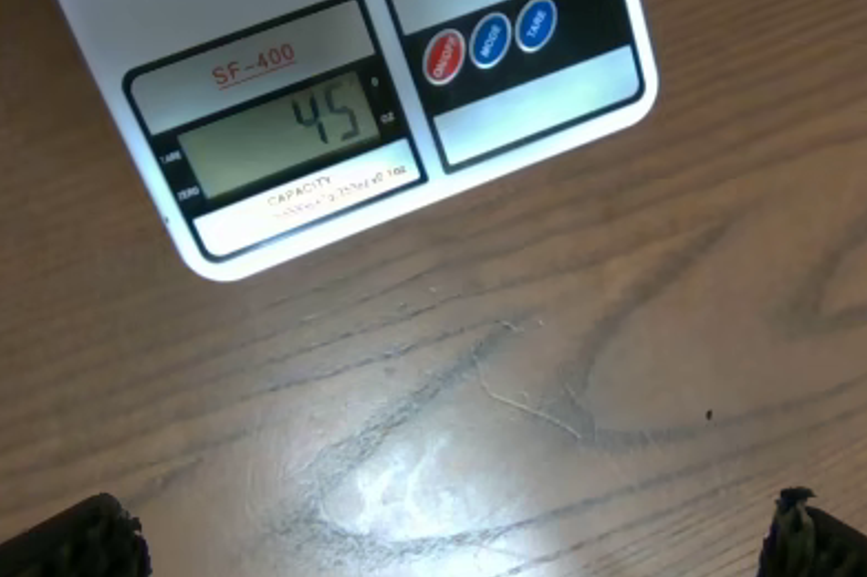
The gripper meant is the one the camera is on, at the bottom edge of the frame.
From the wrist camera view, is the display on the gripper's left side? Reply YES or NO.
YES

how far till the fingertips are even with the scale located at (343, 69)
about 13.3 cm

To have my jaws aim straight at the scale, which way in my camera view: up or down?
up

